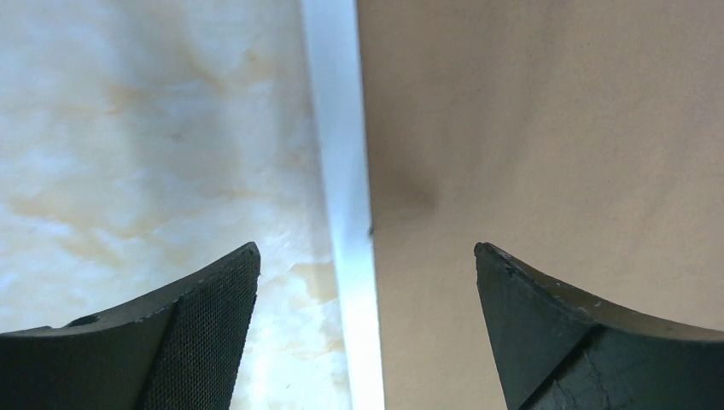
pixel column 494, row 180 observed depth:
0.191 m
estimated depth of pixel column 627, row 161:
0.194 m
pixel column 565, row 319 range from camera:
0.083 m
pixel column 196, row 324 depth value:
0.092 m
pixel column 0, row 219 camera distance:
0.155 m
